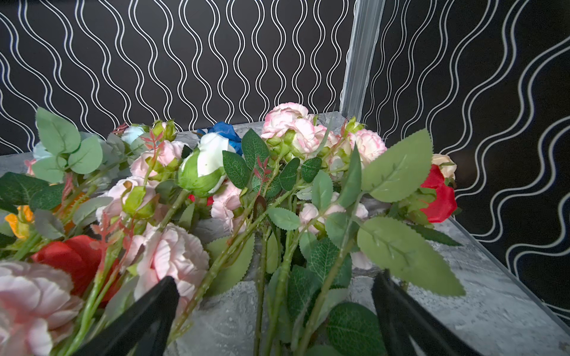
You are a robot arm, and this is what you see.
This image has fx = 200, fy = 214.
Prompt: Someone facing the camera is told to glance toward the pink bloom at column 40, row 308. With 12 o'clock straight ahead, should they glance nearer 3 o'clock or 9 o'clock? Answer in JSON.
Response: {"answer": "3 o'clock"}

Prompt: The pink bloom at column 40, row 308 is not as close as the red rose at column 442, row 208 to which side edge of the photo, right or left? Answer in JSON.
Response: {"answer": "right"}

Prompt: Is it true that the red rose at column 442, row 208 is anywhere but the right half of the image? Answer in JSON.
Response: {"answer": "no"}

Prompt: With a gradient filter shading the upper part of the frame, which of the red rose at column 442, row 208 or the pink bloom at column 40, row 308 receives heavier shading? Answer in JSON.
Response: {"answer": "the red rose"}

